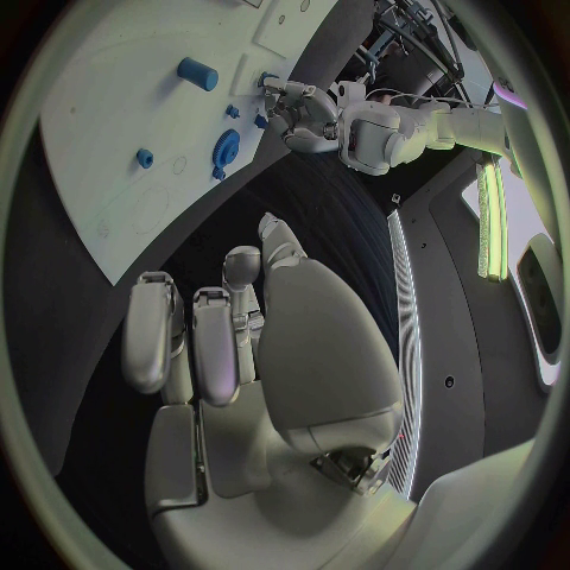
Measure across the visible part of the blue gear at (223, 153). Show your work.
Actual size ~ 7.5 cm
Edges: (213, 174), (235, 131)
Size in pixels = sqrt((235 - 213)**2 + (174 - 131)**2) = 48 px
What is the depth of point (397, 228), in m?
2.219
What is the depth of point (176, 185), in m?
0.186
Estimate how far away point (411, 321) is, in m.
1.284
